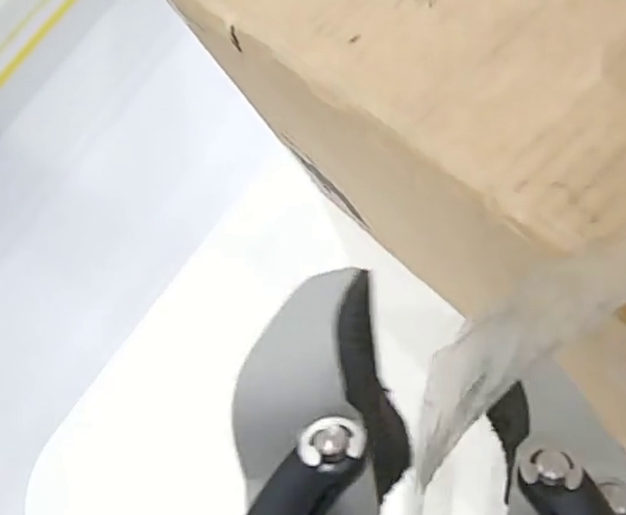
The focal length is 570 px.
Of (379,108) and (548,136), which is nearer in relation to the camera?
(548,136)

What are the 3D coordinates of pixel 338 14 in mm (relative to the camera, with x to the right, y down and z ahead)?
(9, -80, 200)

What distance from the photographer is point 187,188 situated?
1545mm

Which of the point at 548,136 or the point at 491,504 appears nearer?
the point at 548,136

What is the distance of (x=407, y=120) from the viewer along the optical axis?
0.158 metres

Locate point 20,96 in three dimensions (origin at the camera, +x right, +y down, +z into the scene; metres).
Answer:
(-1.060, -0.583, 2.370)

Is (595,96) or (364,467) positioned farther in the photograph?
(595,96)

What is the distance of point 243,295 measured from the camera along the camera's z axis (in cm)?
38.4

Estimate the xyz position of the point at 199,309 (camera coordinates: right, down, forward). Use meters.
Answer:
(-0.074, 0.035, 0.398)

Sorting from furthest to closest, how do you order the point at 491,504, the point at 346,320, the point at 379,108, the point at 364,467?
the point at 491,504, the point at 379,108, the point at 346,320, the point at 364,467

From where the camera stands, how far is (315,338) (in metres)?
0.111

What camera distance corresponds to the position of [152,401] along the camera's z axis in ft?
1.225

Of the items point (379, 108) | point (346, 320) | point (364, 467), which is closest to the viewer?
point (364, 467)

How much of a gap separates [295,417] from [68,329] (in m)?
1.511

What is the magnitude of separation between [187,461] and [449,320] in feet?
0.568

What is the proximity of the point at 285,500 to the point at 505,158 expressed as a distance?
9.4 centimetres

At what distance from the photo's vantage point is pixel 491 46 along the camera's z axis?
15.6 centimetres

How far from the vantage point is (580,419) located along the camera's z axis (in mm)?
98

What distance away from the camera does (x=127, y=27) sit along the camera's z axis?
2.244 metres

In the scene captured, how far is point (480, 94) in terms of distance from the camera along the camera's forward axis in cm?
15.0

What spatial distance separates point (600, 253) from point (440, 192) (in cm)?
5.5

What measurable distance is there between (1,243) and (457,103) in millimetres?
1964

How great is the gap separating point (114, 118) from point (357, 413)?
1974 millimetres
